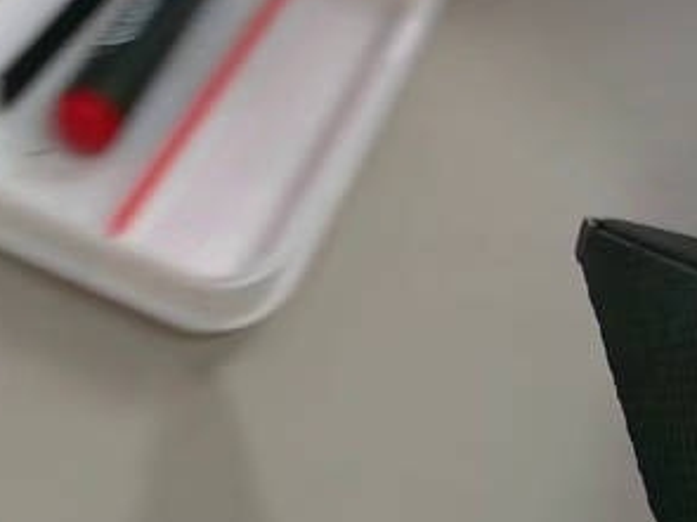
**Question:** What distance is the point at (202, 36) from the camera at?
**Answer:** 10.3 in

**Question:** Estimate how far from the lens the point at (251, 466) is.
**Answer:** 7.4 in

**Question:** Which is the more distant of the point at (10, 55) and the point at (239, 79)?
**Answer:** the point at (239, 79)

